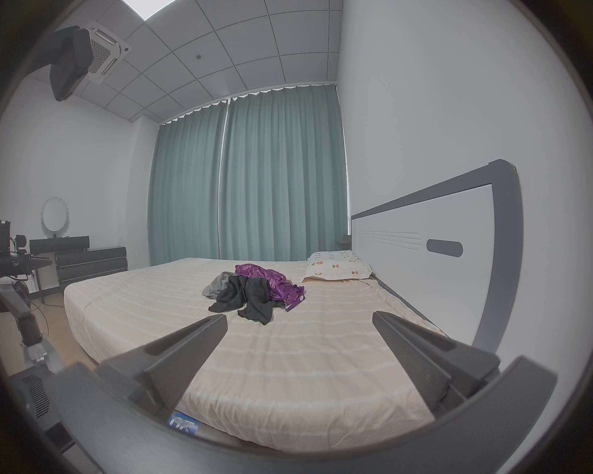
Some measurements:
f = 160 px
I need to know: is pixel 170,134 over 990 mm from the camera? yes
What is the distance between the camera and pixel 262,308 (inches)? Roughly 23.3 in.
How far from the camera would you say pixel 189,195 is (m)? Looks like 2.098 m.
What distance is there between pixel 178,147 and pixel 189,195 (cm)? The distance is about 98.6 cm.
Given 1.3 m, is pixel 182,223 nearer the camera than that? no
